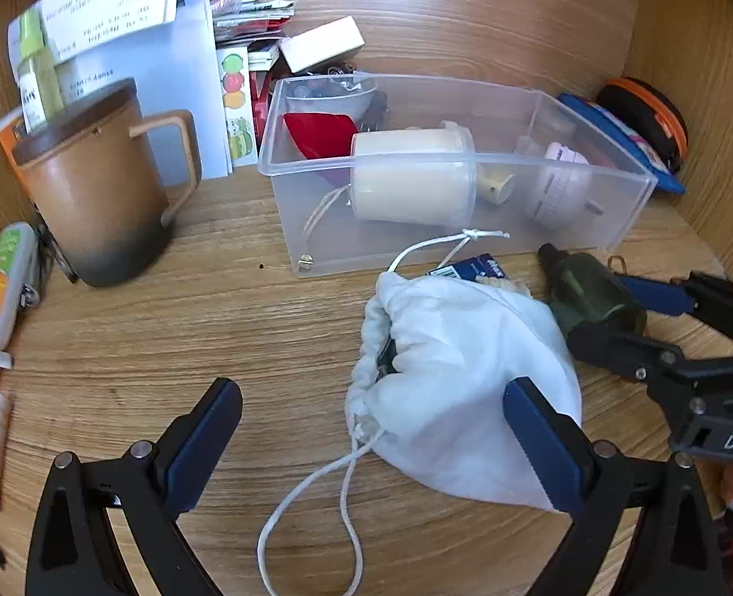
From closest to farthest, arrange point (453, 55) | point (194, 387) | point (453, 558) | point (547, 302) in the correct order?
point (453, 558)
point (194, 387)
point (547, 302)
point (453, 55)

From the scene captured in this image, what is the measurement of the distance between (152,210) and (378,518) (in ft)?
0.669

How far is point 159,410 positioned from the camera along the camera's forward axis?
0.413 feet

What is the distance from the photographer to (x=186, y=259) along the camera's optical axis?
0.611ft

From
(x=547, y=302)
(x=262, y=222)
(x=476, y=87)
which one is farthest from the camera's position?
(x=476, y=87)

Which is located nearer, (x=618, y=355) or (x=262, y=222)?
(x=618, y=355)

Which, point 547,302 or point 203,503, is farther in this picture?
point 547,302

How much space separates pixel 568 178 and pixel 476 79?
0.280 m

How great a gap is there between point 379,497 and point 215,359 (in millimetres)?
99

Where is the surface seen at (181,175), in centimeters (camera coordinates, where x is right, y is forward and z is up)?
(-16.5, 23.8, 10.7)

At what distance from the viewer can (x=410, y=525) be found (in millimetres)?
104

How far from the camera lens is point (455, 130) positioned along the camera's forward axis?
0.154 m

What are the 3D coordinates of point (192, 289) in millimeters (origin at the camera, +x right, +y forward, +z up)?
(-102, 171, 4)

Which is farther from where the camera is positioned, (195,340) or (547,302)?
(547,302)

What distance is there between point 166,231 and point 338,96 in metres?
0.176

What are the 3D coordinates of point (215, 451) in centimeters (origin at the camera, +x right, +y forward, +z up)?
(-4.6, 8.4, -4.7)

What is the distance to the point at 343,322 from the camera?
163 mm

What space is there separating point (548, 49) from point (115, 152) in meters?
0.488

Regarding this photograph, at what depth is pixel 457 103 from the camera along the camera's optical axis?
9.84 inches

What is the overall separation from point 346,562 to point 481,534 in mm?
55

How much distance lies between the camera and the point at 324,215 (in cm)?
14.6

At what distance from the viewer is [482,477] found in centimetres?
9.9

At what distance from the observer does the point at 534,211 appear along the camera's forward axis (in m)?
0.167
